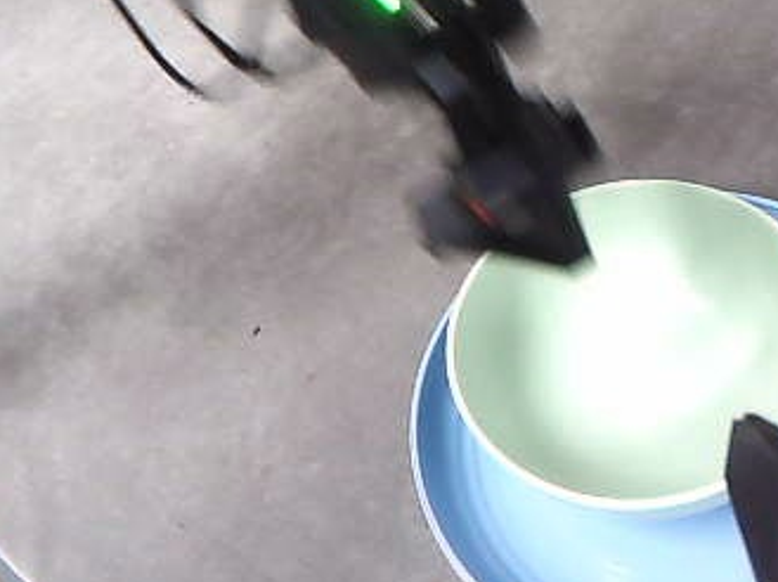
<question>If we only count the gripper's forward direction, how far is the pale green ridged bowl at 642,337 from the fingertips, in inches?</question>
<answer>11.4 in forward.</answer>
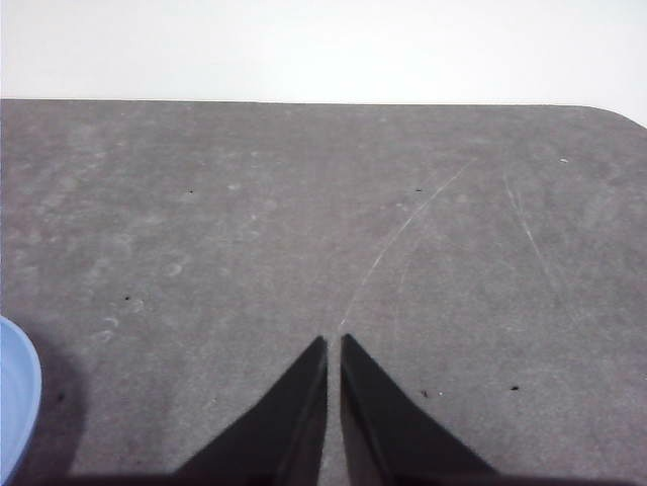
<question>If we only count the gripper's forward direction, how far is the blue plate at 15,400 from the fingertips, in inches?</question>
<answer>3.3 in forward.</answer>
